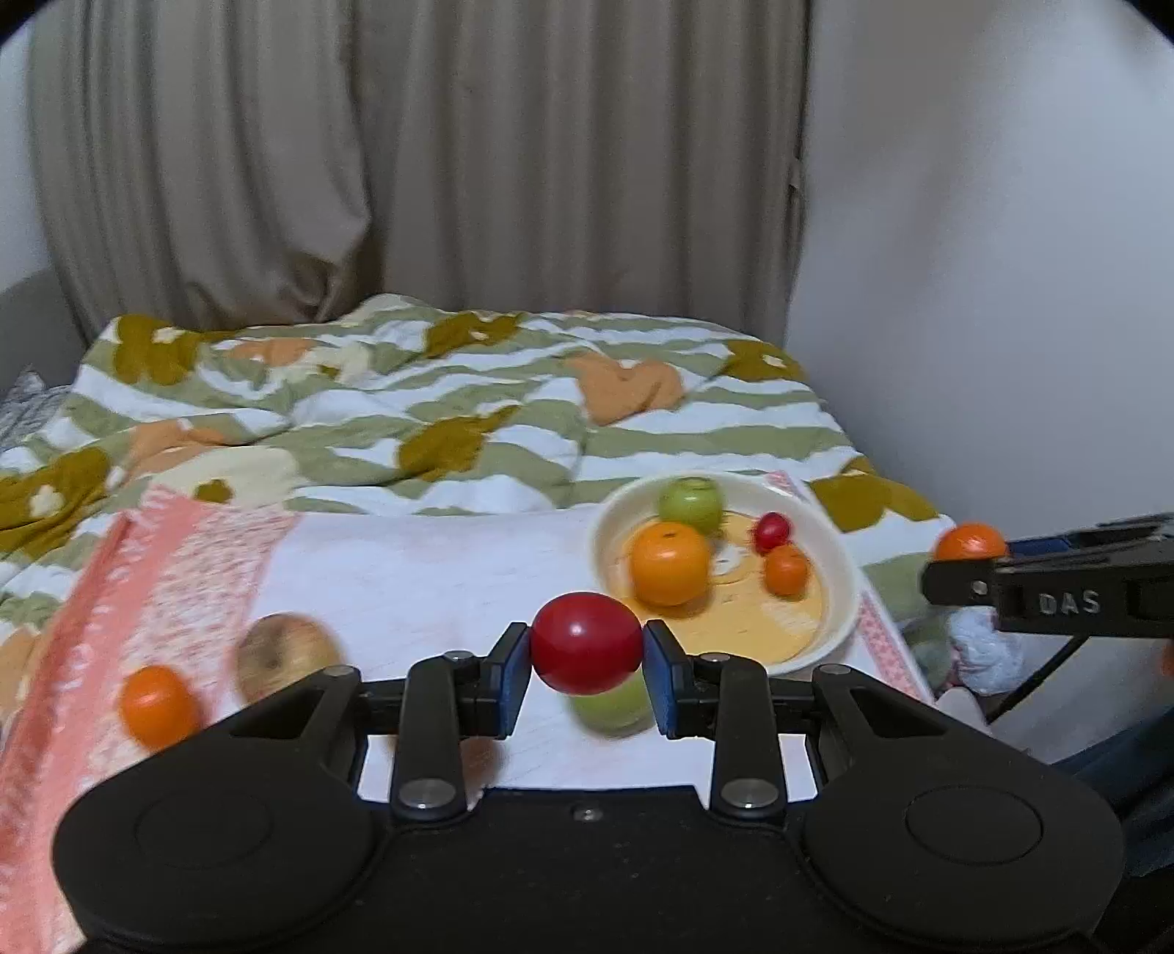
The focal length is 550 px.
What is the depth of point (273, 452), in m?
0.75
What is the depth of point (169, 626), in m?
0.33
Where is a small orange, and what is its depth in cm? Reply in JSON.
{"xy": [156, 705], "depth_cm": 23.9}
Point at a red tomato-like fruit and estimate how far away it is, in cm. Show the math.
Position in the image: (585, 643)
Endpoints: (586, 592), (586, 695)
Span in the image = 695 - 592 = 103 px
Actual span ≈ 2.8 cm
Depth = focal length × actual span / span in the image = 550 × 2.8 / 103 = 15.0 cm
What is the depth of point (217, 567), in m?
0.38
